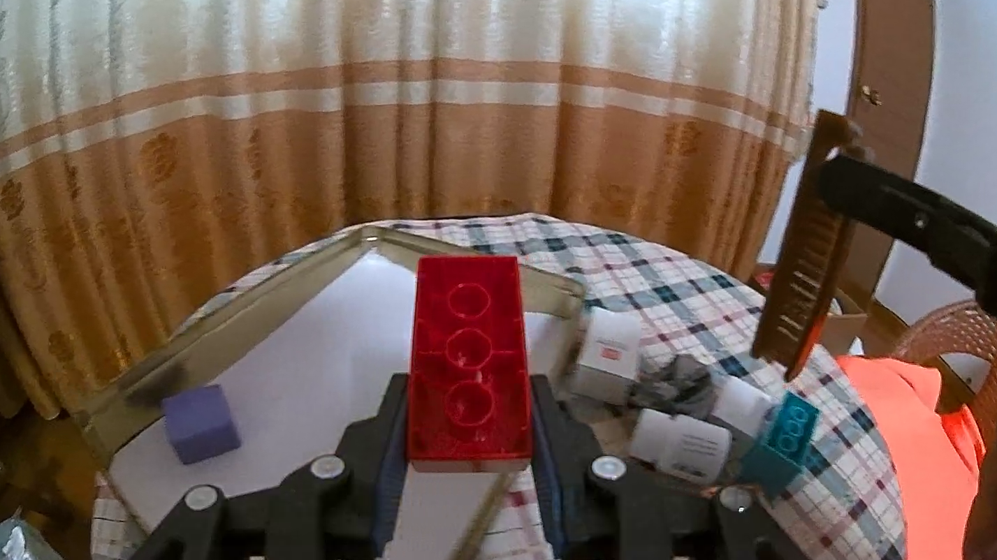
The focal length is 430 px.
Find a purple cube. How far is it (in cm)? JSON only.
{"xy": [200, 423], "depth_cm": 18.5}
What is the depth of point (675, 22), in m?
0.582
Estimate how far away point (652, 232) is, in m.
0.830
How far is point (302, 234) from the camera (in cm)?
66.8
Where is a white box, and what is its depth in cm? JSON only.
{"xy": [610, 353], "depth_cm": 27.3}
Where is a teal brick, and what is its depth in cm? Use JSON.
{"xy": [784, 434], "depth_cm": 18.9}
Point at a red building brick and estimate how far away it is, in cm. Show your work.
Pixel: (469, 353)
Endpoints: (409, 362), (527, 362)
Apparent size = 527 - 409 = 118 px
Actual size ≈ 3.2 cm
Depth = focal length * actual size / apparent size = 430 * 3.2 / 118 = 11.7 cm
